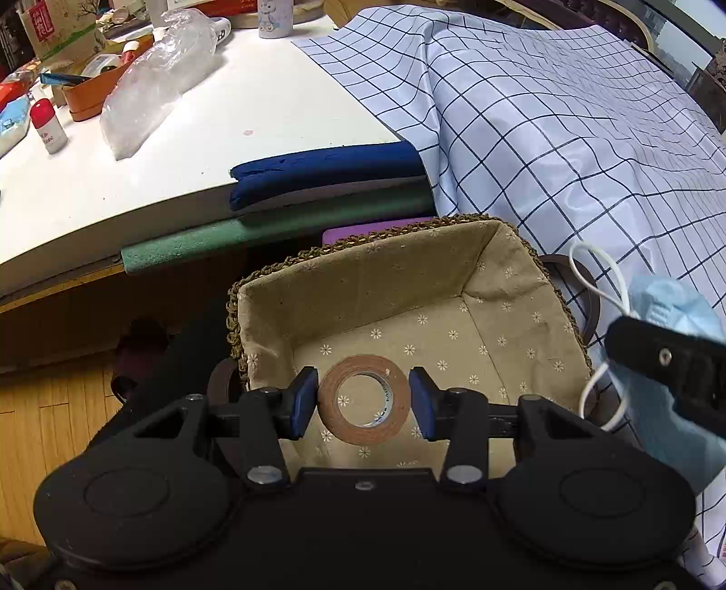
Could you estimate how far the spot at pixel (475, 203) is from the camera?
Approx. 31.5 centimeters
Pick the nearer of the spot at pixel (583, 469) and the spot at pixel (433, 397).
The spot at pixel (583, 469)
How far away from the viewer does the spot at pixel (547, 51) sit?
Approx. 44.0 centimeters
